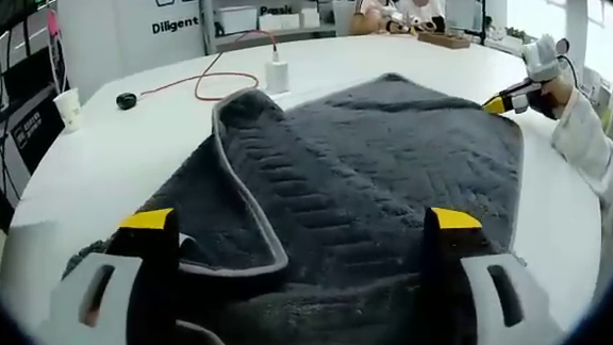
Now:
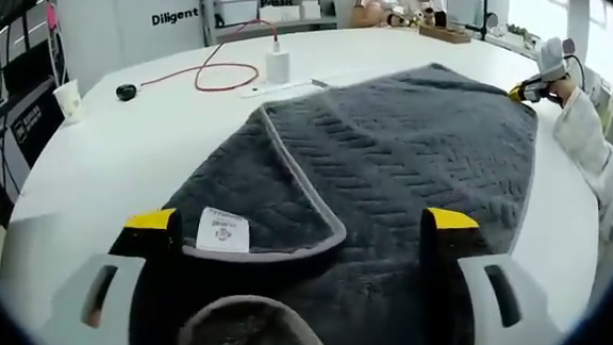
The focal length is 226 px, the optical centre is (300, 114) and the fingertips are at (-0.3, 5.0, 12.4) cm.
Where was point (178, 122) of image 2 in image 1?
[178, 133]
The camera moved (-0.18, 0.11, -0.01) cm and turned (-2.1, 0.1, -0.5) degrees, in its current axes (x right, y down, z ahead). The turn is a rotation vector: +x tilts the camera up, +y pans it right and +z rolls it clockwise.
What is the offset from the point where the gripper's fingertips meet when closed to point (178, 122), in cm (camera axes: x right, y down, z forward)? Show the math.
In image 1: (178, 133)
Lens distortion: too large to triangulate
Depth by eye ≈ 30.0 cm
Right of the camera ≈ -18.0 cm
Down from the camera ≈ 1.3 cm
Offset = (right, down, depth) - fingertips = (-18.0, 1.3, 30.0) - (-0.3, 5.0, 12.4) = (-17.7, -3.7, 17.6) cm
Between the fingers? no
